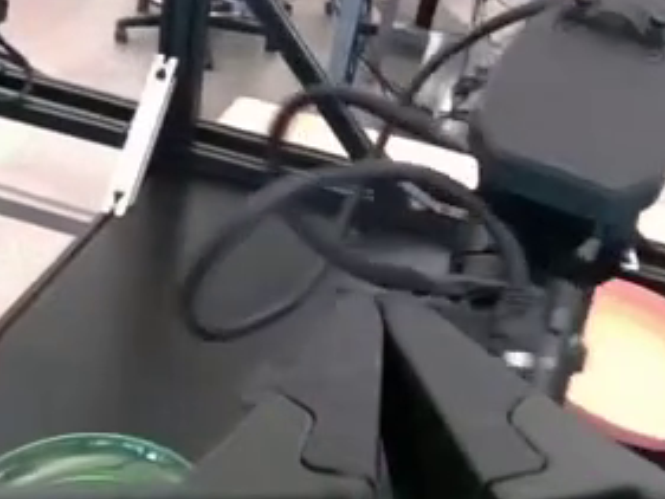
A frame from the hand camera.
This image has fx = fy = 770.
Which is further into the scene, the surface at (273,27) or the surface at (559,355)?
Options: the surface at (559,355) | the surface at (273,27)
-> the surface at (273,27)
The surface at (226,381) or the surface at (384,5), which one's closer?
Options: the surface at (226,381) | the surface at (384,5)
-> the surface at (226,381)
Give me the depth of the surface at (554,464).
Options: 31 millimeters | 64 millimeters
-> 64 millimeters
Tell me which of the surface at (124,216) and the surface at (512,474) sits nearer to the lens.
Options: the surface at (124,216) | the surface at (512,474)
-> the surface at (512,474)
